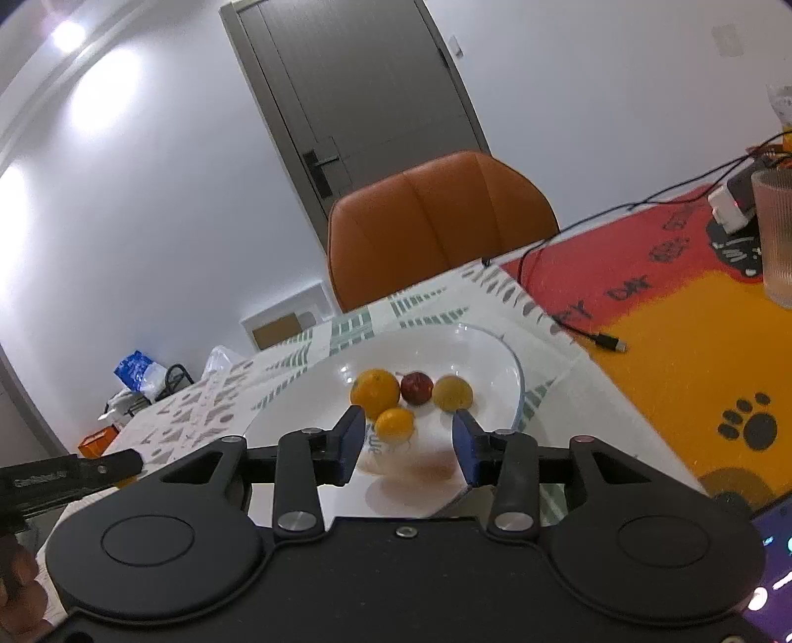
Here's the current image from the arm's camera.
Which is the more faraway one, the plate at x=414, y=479 or the small orange fruit at x=394, y=427?
small orange fruit
Is the small orange fruit at x=394, y=427's width bigger than 14mm? True or false?
true
